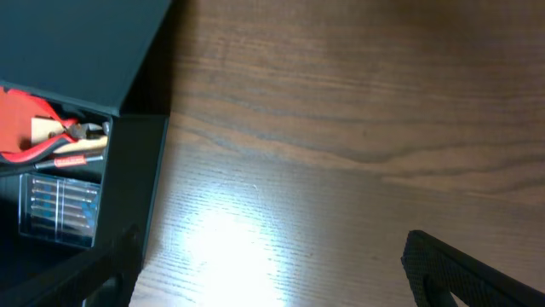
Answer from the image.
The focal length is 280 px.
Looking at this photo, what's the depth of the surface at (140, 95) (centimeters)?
Roughly 28.4 centimeters.
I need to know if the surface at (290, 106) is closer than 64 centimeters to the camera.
yes
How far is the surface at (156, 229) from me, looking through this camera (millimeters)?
302 millimeters.
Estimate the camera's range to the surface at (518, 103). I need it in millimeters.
I'd say 240 millimeters.
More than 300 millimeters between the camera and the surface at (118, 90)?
no
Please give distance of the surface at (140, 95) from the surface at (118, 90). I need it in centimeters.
I get 7.5 centimeters.
